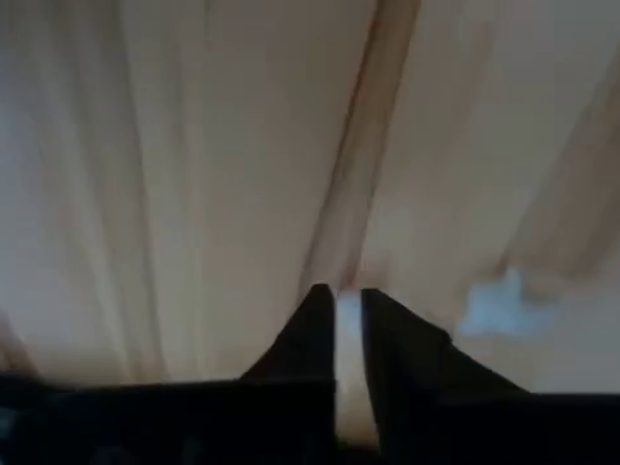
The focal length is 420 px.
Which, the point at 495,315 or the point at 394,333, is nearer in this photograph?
the point at 394,333

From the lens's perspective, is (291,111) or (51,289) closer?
(291,111)

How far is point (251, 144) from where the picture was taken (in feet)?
0.35

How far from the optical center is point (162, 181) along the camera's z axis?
0.382ft

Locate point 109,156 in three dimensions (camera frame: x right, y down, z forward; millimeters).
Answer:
(-54, -20, 114)

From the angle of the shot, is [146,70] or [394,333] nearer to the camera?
[394,333]

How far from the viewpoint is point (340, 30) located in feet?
0.29

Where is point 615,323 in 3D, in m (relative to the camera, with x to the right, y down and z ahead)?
(0.095, 0.028, 0.124)

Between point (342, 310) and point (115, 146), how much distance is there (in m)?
0.07

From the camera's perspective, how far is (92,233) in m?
0.13

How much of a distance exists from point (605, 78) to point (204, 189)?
9.9cm

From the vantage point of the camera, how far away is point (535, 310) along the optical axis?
12.4cm

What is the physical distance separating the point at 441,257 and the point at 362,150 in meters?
0.04

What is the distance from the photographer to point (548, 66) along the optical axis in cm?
8.6

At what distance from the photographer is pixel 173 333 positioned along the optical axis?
6.24 inches

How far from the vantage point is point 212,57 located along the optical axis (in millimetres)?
95

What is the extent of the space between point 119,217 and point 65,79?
40mm

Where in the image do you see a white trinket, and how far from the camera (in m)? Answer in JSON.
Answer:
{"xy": [497, 305], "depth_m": 0.125}
